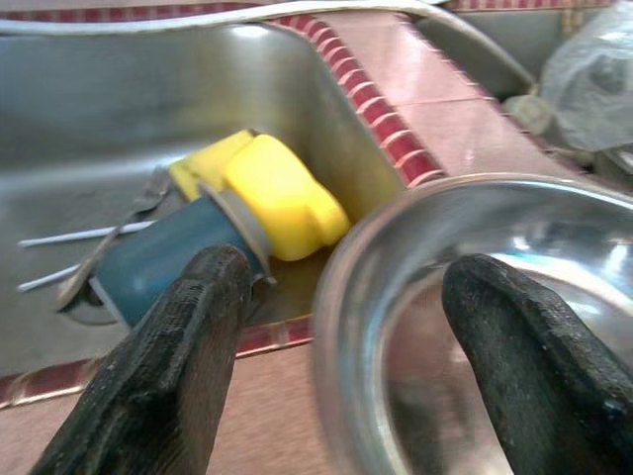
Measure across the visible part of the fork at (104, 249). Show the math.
Physical size ≈ 16.5 cm
Edge pixels: (56, 308), (167, 173)
Size in pixels = √((167 - 56)² + (308 - 173)²) = 175 px
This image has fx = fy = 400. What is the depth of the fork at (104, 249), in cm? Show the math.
Distance = focal length · physical size / size in pixels = 400 · 16.5 / 175 = 37.7 cm
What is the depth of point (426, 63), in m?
0.29
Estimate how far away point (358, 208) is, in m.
0.28
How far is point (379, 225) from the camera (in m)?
0.13
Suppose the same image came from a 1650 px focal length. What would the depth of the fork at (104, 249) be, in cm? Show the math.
Distance = focal length · physical size / size in pixels = 1650 · 16.5 / 175 = 155.6 cm
